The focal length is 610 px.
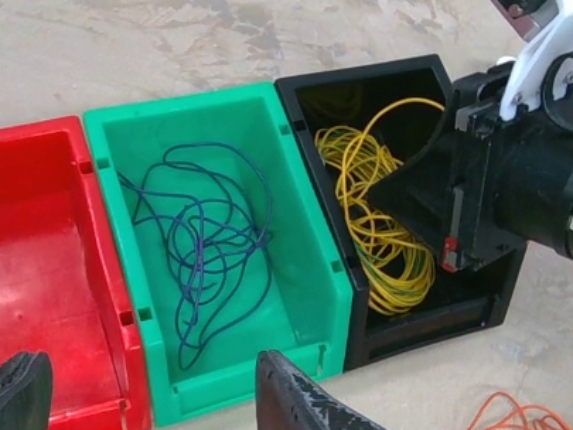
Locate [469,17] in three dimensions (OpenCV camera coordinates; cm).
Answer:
(15.4, -17.0, 57.6)

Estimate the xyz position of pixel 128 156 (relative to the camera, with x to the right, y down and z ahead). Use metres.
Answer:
(-0.100, -0.037, 0.375)

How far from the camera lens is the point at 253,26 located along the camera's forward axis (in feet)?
1.65

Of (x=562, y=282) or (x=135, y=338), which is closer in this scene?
(x=135, y=338)

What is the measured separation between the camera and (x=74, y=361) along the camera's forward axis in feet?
1.17

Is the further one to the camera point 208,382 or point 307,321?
point 307,321

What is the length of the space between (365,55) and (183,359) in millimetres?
294

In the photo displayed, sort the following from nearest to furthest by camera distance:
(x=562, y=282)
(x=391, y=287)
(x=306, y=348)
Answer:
(x=306, y=348)
(x=391, y=287)
(x=562, y=282)

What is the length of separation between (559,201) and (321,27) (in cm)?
28.6

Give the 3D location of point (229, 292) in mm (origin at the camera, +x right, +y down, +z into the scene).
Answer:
(-39, 52, 405)

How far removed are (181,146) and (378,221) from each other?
0.15m

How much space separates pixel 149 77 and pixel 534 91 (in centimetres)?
26.6

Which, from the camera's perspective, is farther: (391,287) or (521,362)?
(521,362)

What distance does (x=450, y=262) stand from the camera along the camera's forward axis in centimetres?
34.6

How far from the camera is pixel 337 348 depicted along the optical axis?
364 millimetres

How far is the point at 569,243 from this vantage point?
301 millimetres

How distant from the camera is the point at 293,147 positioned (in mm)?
373

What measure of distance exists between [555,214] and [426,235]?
90 mm

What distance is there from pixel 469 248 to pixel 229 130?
0.16 metres

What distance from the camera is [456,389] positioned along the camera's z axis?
0.43 metres

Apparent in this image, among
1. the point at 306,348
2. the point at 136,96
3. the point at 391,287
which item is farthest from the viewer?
the point at 136,96

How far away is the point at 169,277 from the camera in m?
0.39

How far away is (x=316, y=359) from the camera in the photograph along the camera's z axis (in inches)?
14.35
